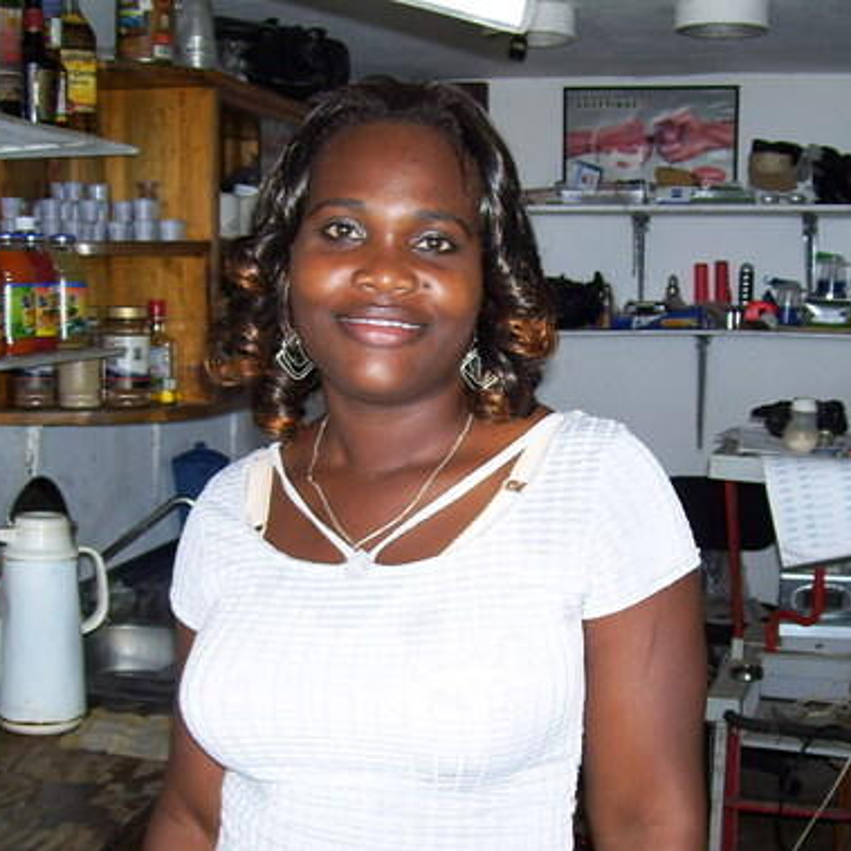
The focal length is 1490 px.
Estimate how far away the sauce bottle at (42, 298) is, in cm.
243.3
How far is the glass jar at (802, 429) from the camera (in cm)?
308.0
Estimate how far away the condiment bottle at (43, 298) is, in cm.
243.3
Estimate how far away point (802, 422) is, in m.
3.041
